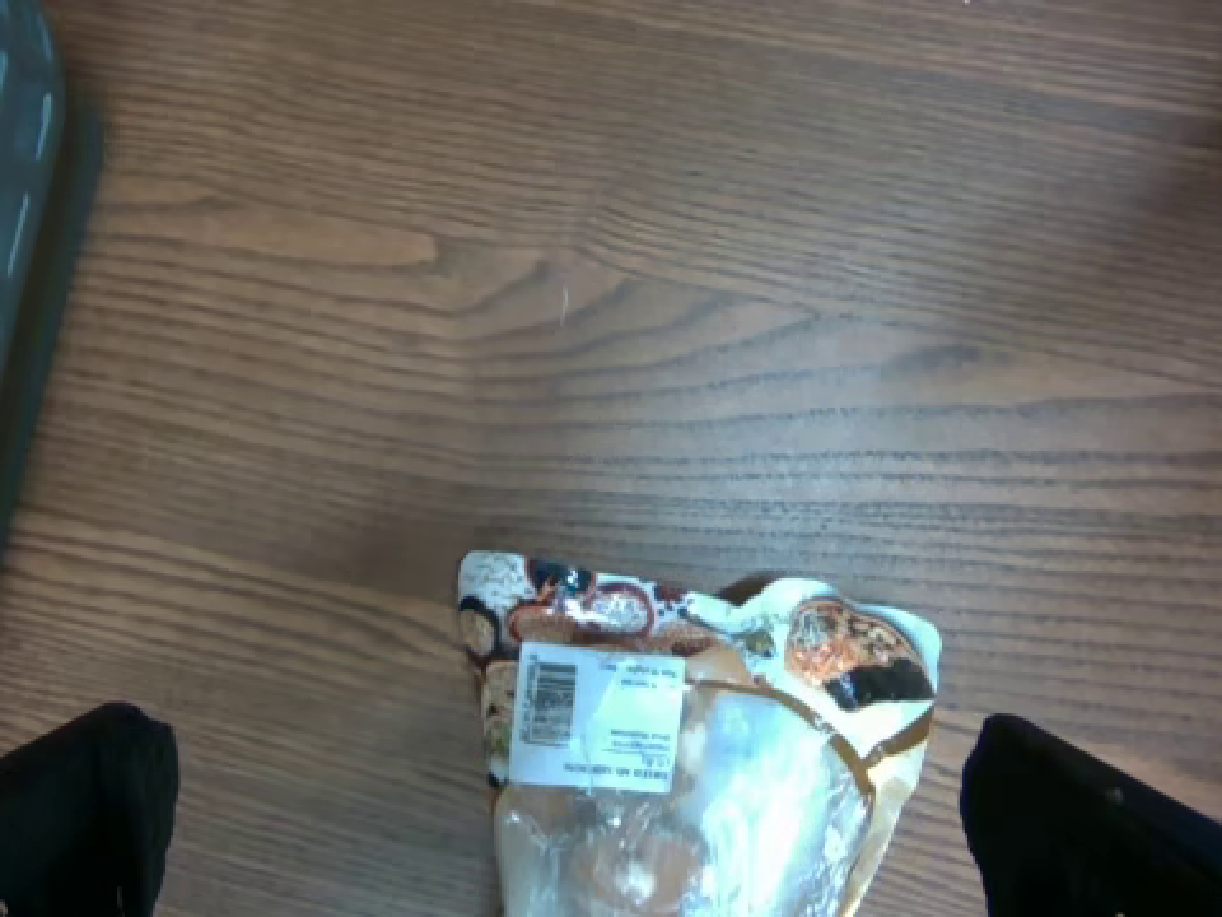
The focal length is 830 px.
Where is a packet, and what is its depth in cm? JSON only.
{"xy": [703, 724], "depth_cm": 24.6}
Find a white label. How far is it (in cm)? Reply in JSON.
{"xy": [596, 699], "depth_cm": 24.2}
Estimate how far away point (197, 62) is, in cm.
29.6
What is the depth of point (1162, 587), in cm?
26.9
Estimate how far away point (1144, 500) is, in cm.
27.1
